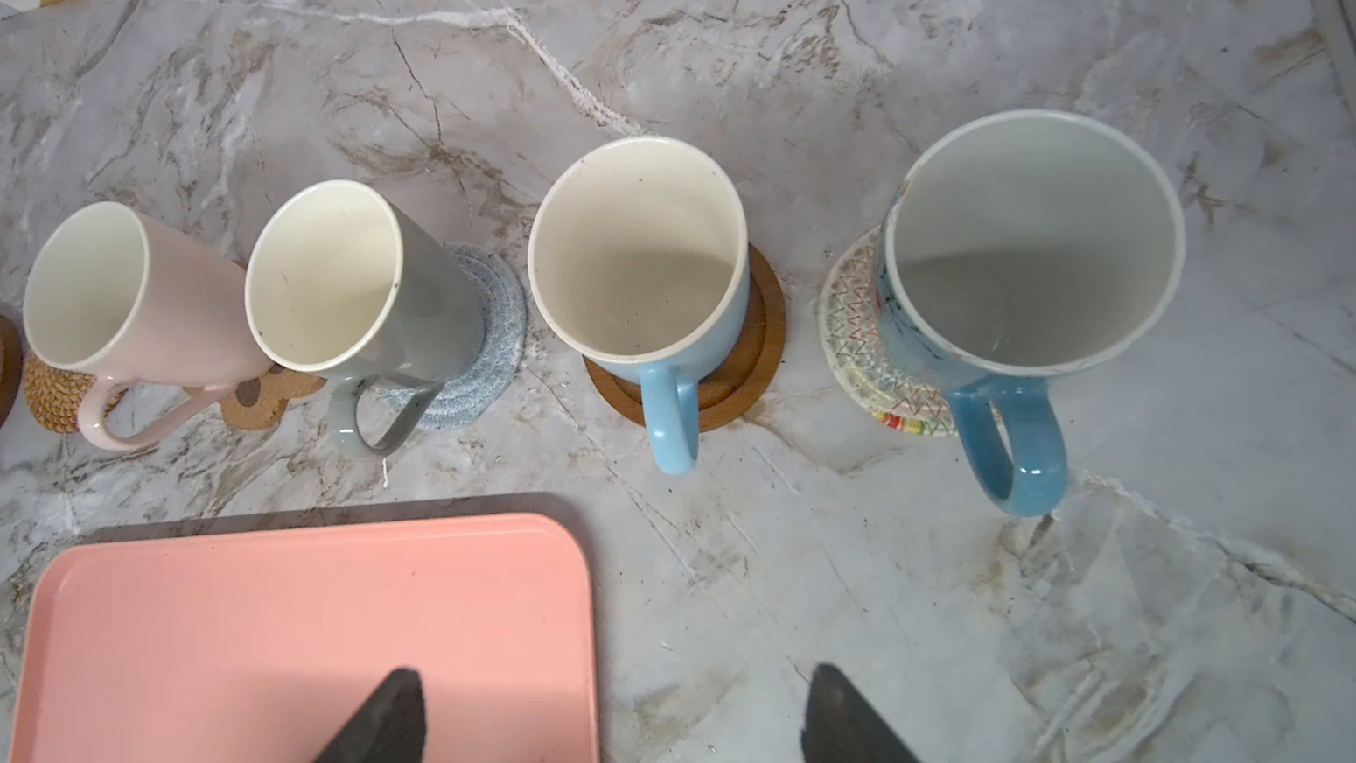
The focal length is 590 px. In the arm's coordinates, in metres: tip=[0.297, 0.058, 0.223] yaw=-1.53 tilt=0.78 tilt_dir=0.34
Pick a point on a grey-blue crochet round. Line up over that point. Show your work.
Grey-blue crochet round: pixel (471, 391)
Going straight down, the gripper lands at: (726, 588)
Error right in the image ≈ -0.138 m
Error up in the image ≈ 0.099 m
Image right, in the arm's axes = (cos(yaw), sin(yaw)) = (cos(-1.53), sin(-1.53)) = (0.041, -0.999)
Image up, in the arm's axes = (-sin(yaw), cos(yaw)) = (0.999, 0.041)
Move = error right × image right + error up × image up = -0.138 × (0.041, -0.999) + 0.099 × (0.999, 0.041) = (0.093, 0.142) m
New position = tip + move = (0.297, 0.058) + (0.093, 0.142) = (0.390, 0.200) m
Length of the move = √(0.093² + 0.142²) = 0.170 m
Already lined up (within 0.02 m)? 0.170 ≥ 0.02, so no
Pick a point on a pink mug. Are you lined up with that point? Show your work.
Pink mug: pixel (104, 314)
Going straight down, the gripper lands at: (726, 588)
Error right in the image ≈ -0.319 m
Error up in the image ≈ 0.134 m
Image right, in the arm's axes = (cos(yaw), sin(yaw)) = (cos(-1.53), sin(-1.53)) = (0.041, -0.999)
Image up, in the arm's axes = (-sin(yaw), cos(yaw)) = (0.999, 0.041)
Move = error right × image right + error up × image up = -0.319 × (0.041, -0.999) + 0.134 × (0.999, 0.041) = (0.121, 0.324) m
New position = tip + move = (0.297, 0.058) + (0.121, 0.324) = (0.418, 0.382) m
Length of the move = √(0.121² + 0.324²) = 0.346 m
Lined up (within 0.02 m)? 0.346 ≥ 0.02, so no
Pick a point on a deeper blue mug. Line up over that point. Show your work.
Deeper blue mug: pixel (1031, 241)
Going straight down, the gripper lands at: (726, 588)
Error right in the image ≈ 0.132 m
Error up in the image ≈ 0.128 m
Image right, in the arm's axes = (cos(yaw), sin(yaw)) = (cos(-1.53), sin(-1.53)) = (0.041, -0.999)
Image up, in the arm's axes = (-sin(yaw), cos(yaw)) = (0.999, 0.041)
Move = error right × image right + error up × image up = 0.132 × (0.041, -0.999) + 0.128 × (0.999, 0.041) = (0.133, -0.127) m
New position = tip + move = (0.297, 0.058) + (0.133, -0.127) = (0.430, -0.069) m
Length of the move = √(0.133² + (-0.127)²) = 0.184 m
Already lined up (within 0.02 m)? 0.184 ≥ 0.02, so no
